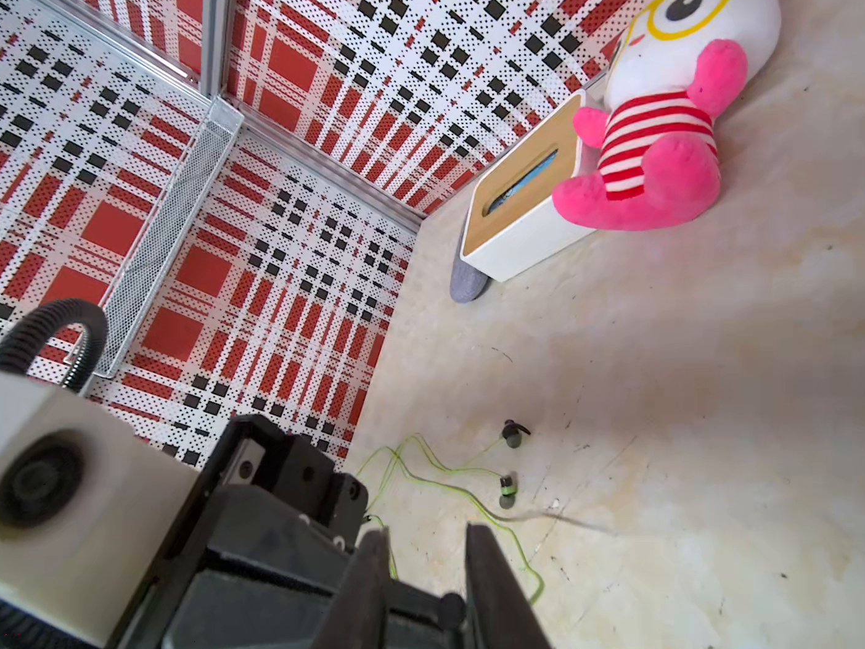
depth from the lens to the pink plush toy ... 280 mm
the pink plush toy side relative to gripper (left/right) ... right
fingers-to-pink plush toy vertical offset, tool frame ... up 123 mm
